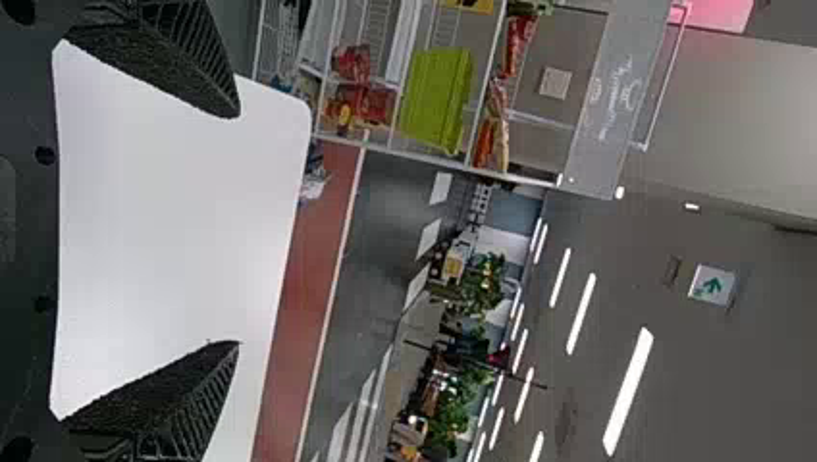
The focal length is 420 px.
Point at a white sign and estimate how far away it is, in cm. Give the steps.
Position in the image: (713, 282)
Edge pixels: (708, 300), (716, 271)
Apparent size = sqrt((716 - 708)^2 + (300 - 271)^2) = 30 px
Real size ≈ 20.4 cm
Distance from the camera = focal length * real size / apparent size = 420 * 20.4 / 30 = 285.6 cm
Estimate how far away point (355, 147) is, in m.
2.99
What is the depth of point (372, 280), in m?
4.44
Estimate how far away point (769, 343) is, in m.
2.36
